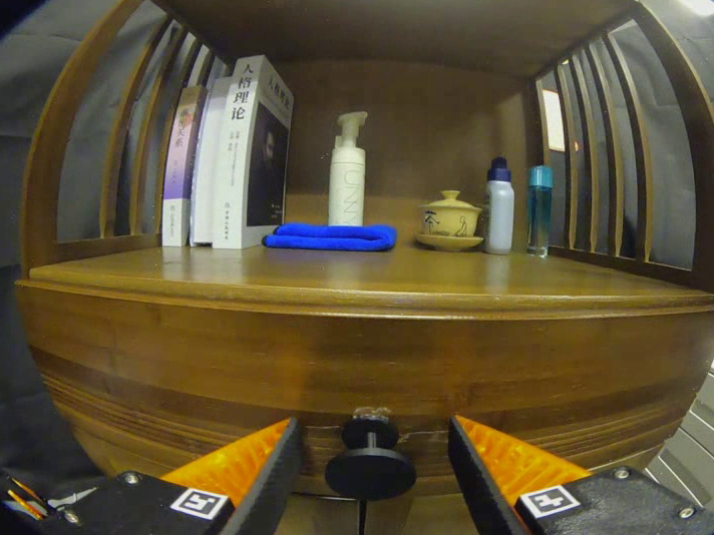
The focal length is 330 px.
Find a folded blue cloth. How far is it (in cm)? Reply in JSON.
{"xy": [331, 235], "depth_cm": 35.3}
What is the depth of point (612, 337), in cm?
14.0
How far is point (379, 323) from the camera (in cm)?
13.7
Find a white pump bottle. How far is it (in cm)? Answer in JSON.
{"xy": [346, 170], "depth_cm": 37.2}
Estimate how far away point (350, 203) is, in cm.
38.6
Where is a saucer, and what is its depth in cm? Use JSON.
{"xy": [450, 243], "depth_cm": 38.0}
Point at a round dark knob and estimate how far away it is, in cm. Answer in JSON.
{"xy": [370, 461], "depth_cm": 11.1}
